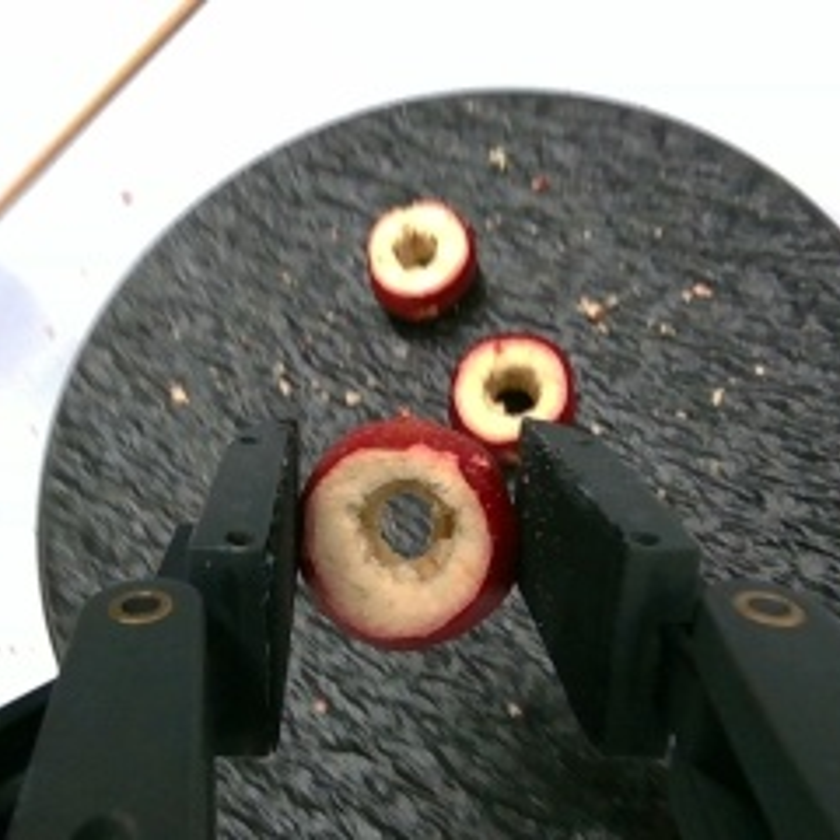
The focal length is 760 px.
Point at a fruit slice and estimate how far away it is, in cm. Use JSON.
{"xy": [404, 603], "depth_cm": 9.2}
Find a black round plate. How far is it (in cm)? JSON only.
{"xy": [757, 386], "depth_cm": 17.0}
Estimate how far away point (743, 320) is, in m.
0.176
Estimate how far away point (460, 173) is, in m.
0.213
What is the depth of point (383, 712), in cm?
16.9
